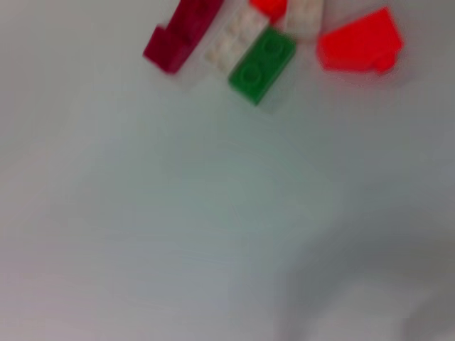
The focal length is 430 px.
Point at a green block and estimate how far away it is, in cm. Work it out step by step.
Location: (272, 51)
Endpoints: (241, 92), (284, 35)
Size in the image = √((284 - 241)² + (92 - 35)²) = 71 px
True size ≈ 3.3 cm
Depth = focal length · true size / size in the image = 430 · 3.3 / 71 = 20.0 cm
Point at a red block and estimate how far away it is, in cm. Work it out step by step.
Location: (365, 45)
Endpoints: (349, 24), (370, 70)
Size in the image = √((370 - 349)² + (70 - 24)²) = 51 px
True size ≈ 2.2 cm
Depth = focal length · true size / size in the image = 430 · 2.2 / 51 = 18.5 cm
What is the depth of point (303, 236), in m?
0.198
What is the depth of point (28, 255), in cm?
21.1
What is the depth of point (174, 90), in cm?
21.1
